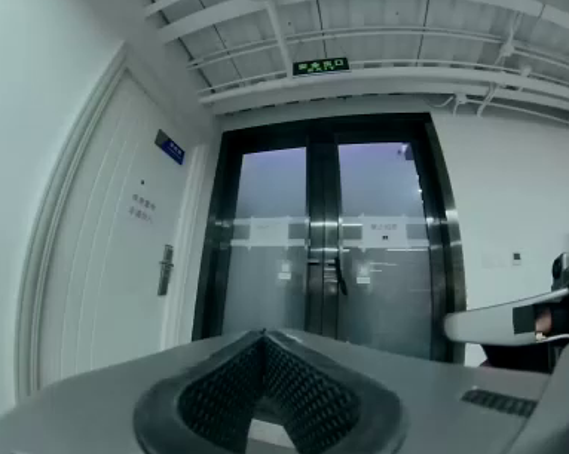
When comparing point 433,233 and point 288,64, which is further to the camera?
point 433,233

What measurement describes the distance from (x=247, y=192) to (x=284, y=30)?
4.267 feet

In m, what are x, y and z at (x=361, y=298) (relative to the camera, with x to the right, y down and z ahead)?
(0.534, 0.492, 1.487)

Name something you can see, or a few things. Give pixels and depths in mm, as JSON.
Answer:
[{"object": "green exit sign", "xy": [321, 67], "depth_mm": 1134}]

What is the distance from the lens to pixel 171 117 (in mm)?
1332

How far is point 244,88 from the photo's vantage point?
5.038 feet

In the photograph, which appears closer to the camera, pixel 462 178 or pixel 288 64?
pixel 288 64

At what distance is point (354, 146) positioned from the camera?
5.908ft

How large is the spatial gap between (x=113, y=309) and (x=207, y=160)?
4.241ft

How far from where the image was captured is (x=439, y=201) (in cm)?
150.8

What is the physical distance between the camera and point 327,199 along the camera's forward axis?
5.632 feet

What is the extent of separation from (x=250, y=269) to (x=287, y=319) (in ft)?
1.576

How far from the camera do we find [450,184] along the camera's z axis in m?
1.451

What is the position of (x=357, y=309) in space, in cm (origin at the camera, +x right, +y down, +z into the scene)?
(50.3, 56.1, 147.3)

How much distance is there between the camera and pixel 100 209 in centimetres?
86.9

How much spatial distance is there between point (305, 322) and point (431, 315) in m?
0.870

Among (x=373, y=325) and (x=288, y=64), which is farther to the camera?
(x=373, y=325)

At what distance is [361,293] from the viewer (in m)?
1.497
